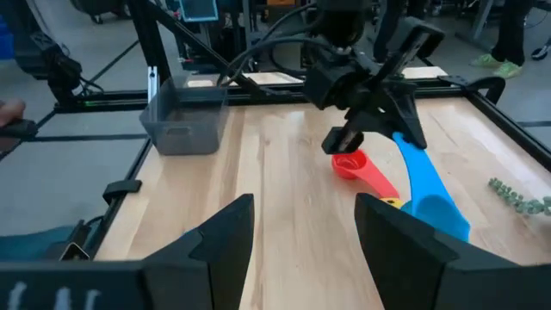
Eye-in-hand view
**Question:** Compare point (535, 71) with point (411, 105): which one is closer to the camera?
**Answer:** Point (411, 105).

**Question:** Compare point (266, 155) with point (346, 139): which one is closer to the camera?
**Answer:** Point (346, 139).

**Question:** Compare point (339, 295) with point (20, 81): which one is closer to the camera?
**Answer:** Point (339, 295).

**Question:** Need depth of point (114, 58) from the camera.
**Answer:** 332.7 cm.

